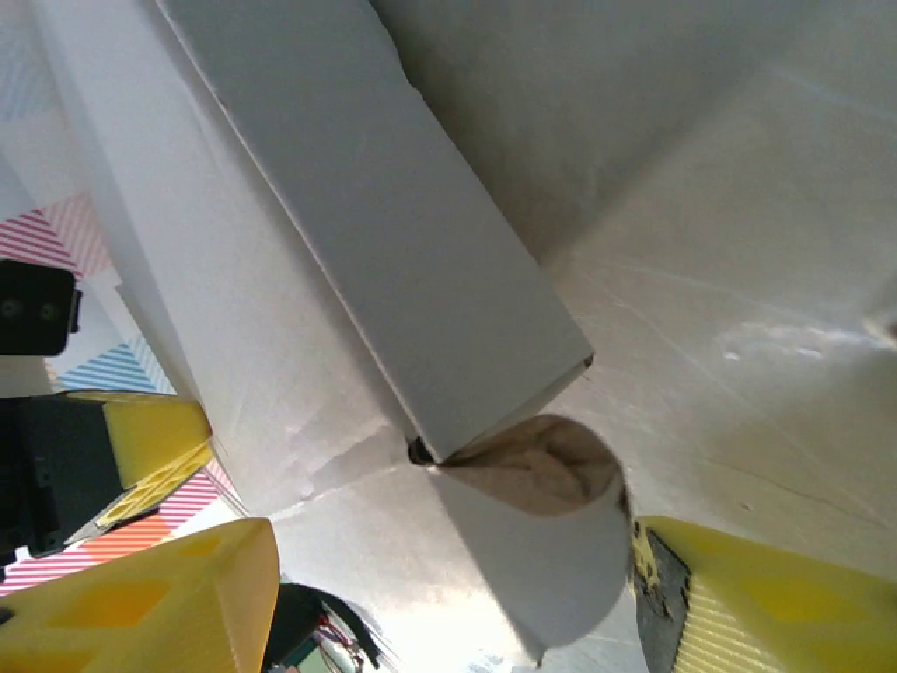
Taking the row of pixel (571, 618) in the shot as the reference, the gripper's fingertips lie above it.
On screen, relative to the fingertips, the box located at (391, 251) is higher.
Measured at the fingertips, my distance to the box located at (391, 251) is 5.1 cm.
